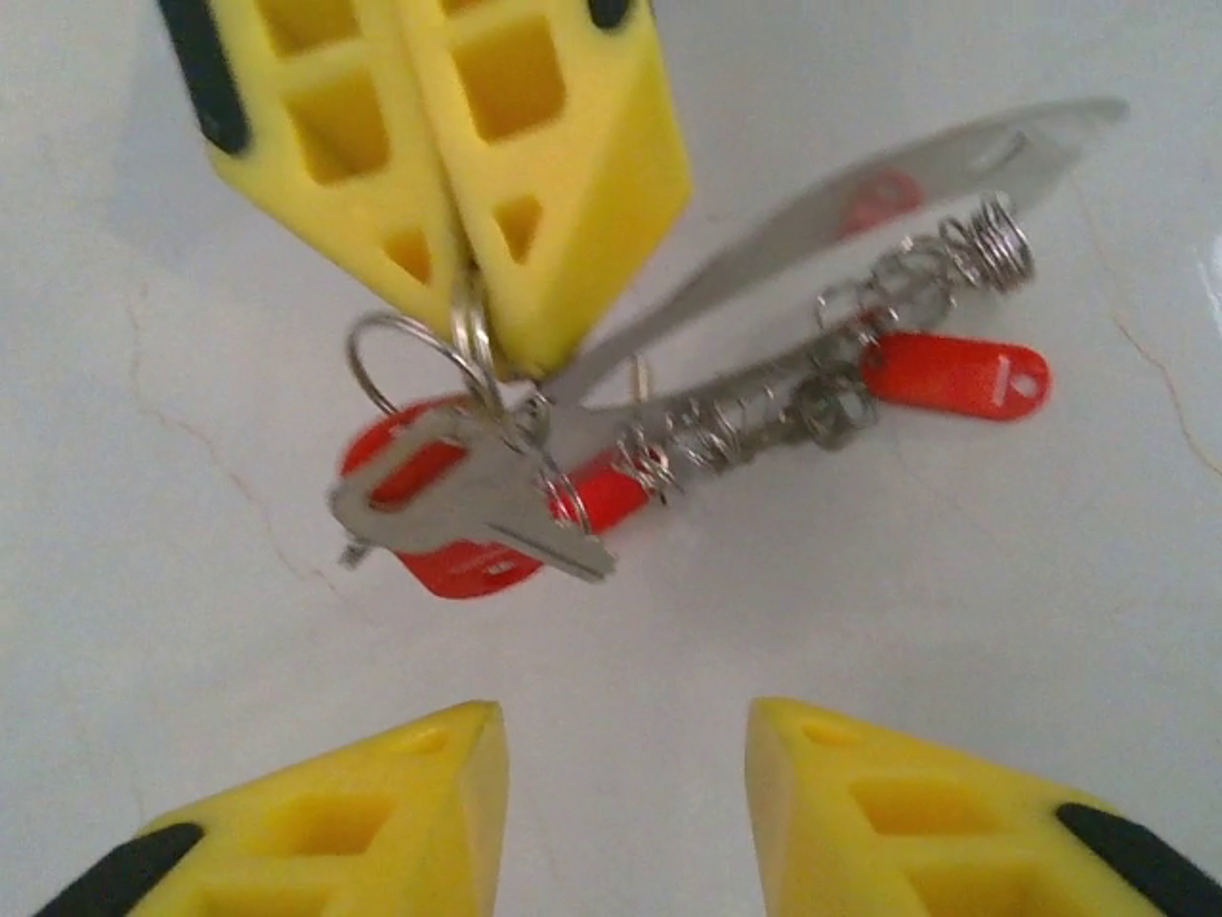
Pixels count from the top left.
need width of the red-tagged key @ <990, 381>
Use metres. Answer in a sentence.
In reality, the red-tagged key @ <990, 381> is 0.021 metres wide.
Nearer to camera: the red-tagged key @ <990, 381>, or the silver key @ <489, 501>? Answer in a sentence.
Comparing how far the red-tagged key @ <990, 381> and the silver key @ <489, 501> are from the camera, the nearer is the silver key.
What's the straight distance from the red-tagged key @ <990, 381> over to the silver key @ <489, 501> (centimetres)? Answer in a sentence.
The silver key @ <489, 501> lies at a distance from the red-tagged key @ <990, 381> of about 15.4 centimetres.
